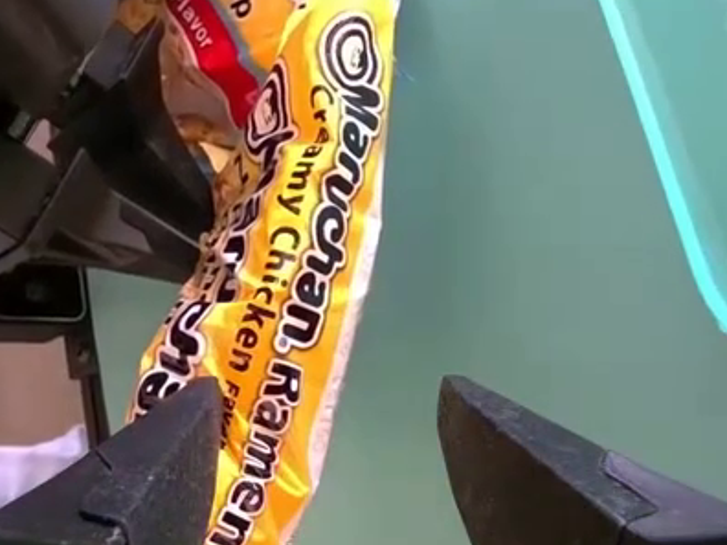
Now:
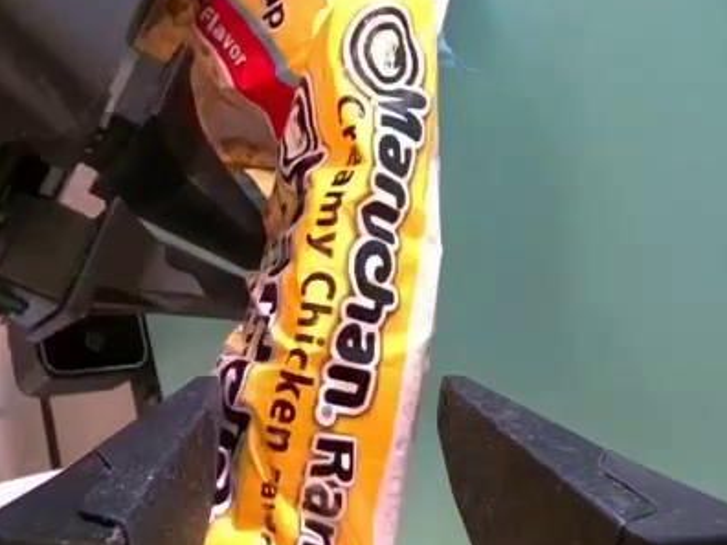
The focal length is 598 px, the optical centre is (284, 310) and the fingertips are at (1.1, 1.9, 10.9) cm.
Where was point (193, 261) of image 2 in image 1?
[144, 220]
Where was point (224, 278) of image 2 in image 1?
[171, 240]
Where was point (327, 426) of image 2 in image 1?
[282, 354]
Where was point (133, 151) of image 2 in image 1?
[95, 112]
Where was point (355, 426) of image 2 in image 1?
[302, 357]
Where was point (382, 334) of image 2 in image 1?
[331, 285]
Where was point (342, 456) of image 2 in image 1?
[291, 379]
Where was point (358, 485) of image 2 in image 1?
[301, 407]
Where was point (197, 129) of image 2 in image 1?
[159, 100]
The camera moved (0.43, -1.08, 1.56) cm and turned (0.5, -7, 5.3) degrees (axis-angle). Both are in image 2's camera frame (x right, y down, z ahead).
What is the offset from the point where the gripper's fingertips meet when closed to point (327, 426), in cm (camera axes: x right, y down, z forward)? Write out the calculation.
Same point in image 1: (282, 354)
Lens distortion: small
Without the rotation = (282, 354) rotated by (-0.5, 7, -5.3) degrees = (360, 356)
Disparity in y = 356 − 426 = -70 px
Pixels from centre = 356 − 310 = 46 px
Depth = (focal length × move down − pixels from centre × move ahead) ÷ disparity = (598 × (-1.08) − 46 × 1.56) ÷ (-70) = (-645.84 − 71.76) ÷ (-70) = -717.6 ÷ (-70) = 10.3 cm
Right of the camera = (x − centre x) × depth ÷ focal length = (327 − 284) × 10.3 ÷ 598 = 0.7 cm
Down from the camera = (y − centre y) × depth ÷ focal length = (426 − 310) × 10.3 ÷ 598 = 2.0 cm
From the fingertips = (right, down, depth) − fingertips = (0.7, 2.0, 10.3) − (1.1, 1.9, 10.9) = (-0.4, 0.1, -0.6) cm
Between the fingers? yes
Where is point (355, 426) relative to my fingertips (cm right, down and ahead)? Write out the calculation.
Same point in image 1: (302, 357)
Lens distortion: small
Without the rotation = (302, 357) rotated by (-0.5, 7, -5.3) degrees = (380, 358)
Disparity in y = 358 − 426 = -68 px
Pixels from centre = 358 − 310 = 48 px
Depth = (focal length × move down − pixels from centre × move ahead) ÷ disparity = (598 × (-1.08) − 48 × 1.56) ÷ (-68) = (-645.84 − 74.88) ÷ (-68) = -720.72 ÷ (-68) = 10.6 cm
Right of the camera = (x − centre x) × depth ÷ focal length = (355 − 284) × 10.6 ÷ 598 = 1.3 cm
Down from the camera = (y − centre y) × depth ÷ focal length = (426 − 310) × 10.6 ÷ 598 = 2.1 cm
From the fingertips = (right, down, depth) − fingertips = (1.3, 2.1, 10.6) − (1.1, 1.9, 10.9) = (0.2, 0.2, -0.3) cm
Between the fingers? yes
